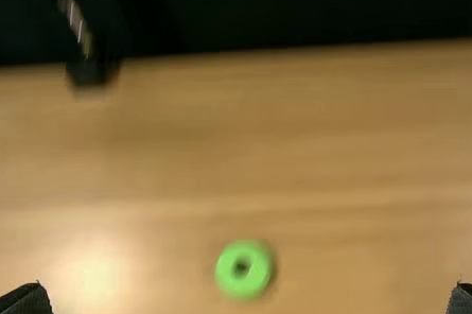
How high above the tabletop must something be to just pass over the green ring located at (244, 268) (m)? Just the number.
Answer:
0.021
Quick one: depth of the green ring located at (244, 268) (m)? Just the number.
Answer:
0.387
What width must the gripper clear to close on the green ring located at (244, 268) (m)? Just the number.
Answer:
0.052
